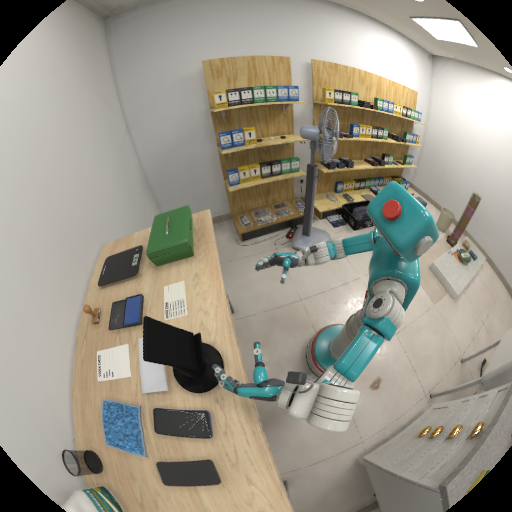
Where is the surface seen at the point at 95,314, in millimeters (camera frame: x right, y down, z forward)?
(-570, 208, 491)

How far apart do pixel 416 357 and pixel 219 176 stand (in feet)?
8.00

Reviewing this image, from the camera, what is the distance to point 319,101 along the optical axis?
1407mm

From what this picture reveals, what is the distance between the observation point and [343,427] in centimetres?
14.5

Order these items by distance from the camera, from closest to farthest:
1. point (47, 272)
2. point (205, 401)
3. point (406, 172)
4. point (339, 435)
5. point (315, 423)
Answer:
point (315, 423), point (205, 401), point (47, 272), point (339, 435), point (406, 172)

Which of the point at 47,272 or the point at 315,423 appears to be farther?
the point at 47,272

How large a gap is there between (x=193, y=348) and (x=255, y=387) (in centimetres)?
14.3

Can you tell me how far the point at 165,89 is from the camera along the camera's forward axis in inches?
41.73

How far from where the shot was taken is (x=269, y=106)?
137.4 cm

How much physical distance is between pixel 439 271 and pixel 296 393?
84.99 inches

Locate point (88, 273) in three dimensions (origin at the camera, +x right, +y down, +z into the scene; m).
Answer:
(-0.765, 0.080, 0.639)

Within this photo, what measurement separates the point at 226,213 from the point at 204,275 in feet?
5.57

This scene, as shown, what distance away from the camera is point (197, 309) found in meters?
0.52

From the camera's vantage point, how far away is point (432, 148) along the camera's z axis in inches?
71.34

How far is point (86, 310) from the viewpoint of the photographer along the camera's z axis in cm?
44.9

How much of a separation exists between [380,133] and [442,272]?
1695mm

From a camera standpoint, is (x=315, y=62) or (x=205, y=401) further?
(x=315, y=62)

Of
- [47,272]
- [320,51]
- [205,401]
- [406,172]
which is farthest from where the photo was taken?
[406,172]

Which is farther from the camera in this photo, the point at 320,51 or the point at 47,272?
the point at 320,51

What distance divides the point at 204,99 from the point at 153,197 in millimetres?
1112

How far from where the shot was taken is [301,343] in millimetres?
1229

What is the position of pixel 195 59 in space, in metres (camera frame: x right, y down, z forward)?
(-0.503, -1.634, 0.932)

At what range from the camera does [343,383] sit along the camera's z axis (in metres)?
0.31
